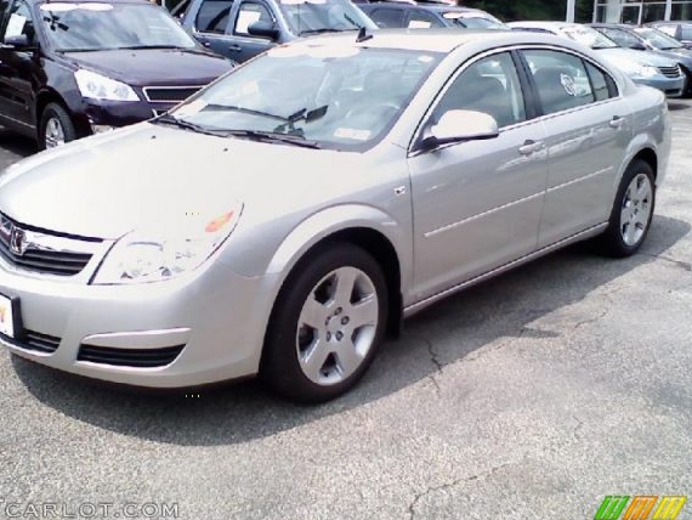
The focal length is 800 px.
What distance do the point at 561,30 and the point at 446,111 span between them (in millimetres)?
11510

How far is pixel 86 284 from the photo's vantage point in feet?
9.63

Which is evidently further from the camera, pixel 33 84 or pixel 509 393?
pixel 33 84

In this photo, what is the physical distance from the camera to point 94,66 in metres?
6.96

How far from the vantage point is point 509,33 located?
4.57 metres

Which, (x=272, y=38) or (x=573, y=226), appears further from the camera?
(x=272, y=38)

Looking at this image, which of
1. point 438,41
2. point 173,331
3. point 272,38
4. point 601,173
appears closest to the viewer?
point 173,331

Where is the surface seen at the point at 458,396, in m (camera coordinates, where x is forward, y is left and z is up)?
(3.53, -0.49, -0.60)

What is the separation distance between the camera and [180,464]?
296 centimetres

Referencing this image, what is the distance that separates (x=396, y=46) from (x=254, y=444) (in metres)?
2.24

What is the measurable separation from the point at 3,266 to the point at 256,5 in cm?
798

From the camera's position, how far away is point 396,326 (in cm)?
381

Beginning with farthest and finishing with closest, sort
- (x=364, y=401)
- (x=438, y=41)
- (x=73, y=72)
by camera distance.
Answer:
(x=73, y=72) > (x=438, y=41) > (x=364, y=401)

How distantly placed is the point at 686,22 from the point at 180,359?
65.1 feet

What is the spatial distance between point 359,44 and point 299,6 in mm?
6454

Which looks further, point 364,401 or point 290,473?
point 364,401

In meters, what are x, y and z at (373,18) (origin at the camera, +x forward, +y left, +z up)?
(13.66, -0.46, 4.10)

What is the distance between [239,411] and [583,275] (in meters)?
2.78

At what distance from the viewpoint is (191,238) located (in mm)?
2980

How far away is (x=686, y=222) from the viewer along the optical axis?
6501mm

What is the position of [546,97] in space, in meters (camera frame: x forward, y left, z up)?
(4.62, -1.15, 0.93)

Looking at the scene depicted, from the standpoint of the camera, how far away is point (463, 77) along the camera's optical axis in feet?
13.4

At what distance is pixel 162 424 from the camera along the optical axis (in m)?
3.22
